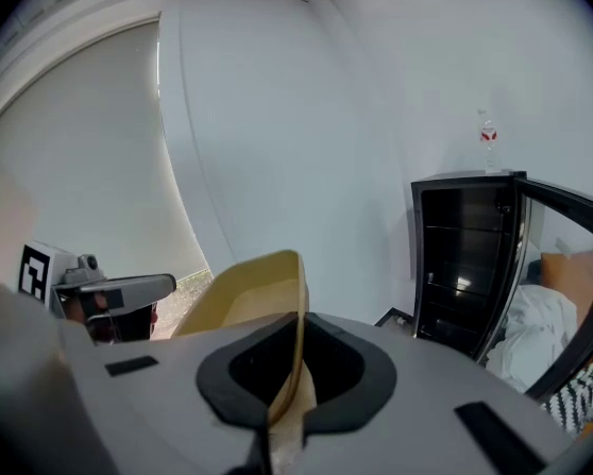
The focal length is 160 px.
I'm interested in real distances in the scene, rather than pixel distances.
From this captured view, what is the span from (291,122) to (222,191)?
1.362 feet

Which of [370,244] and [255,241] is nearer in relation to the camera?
[255,241]

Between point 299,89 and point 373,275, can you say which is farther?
point 373,275

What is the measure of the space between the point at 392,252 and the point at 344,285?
0.440m

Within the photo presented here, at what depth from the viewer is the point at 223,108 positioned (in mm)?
484

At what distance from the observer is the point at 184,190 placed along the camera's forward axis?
1.529ft

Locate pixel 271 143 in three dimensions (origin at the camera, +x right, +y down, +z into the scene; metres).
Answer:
(-0.101, -0.370, 0.581)

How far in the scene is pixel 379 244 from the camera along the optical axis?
0.923m

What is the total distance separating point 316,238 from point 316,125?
52.8 cm

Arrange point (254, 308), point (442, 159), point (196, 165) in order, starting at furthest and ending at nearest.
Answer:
point (442, 159), point (196, 165), point (254, 308)

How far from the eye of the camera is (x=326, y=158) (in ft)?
2.288

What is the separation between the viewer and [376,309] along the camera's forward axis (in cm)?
99.7

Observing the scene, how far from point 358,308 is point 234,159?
1013 millimetres

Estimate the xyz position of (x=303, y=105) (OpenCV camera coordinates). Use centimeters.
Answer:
(2.6, -60.8, 61.8)

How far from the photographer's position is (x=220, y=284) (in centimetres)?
18.5

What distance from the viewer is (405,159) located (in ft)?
2.385

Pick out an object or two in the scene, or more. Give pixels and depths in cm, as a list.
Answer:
- container (244, 294): 19.9 cm

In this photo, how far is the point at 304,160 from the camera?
65.1 centimetres
